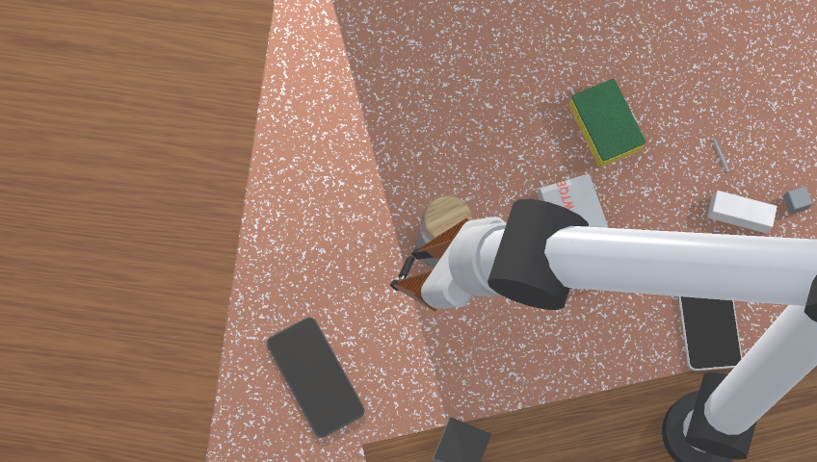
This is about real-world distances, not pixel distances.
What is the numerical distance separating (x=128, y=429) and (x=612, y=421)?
3.121 ft

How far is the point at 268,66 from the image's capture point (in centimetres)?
245.3

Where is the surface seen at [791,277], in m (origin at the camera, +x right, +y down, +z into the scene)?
(0.338, 0.041, 1.577)

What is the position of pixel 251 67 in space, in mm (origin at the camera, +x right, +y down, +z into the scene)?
(-275, -286, 3136)

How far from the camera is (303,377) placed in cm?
233.4

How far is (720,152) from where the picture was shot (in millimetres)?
2455

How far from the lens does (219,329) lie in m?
3.009

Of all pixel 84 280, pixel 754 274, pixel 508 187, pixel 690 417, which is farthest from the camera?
pixel 84 280

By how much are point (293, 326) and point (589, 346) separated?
0.393m

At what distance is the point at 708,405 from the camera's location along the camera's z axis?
85.26 inches

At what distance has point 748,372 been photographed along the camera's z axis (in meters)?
1.927

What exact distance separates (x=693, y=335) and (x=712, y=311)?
43 mm

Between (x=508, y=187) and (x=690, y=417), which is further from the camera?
(x=508, y=187)

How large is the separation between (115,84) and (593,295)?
1098 mm

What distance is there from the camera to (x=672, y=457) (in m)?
2.338

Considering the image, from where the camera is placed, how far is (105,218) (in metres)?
3.048

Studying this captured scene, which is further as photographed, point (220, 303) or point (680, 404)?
point (220, 303)

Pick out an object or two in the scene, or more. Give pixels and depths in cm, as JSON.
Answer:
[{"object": "sponge", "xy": [606, 122], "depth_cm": 242.4}, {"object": "phone", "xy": [315, 377], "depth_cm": 233.5}]
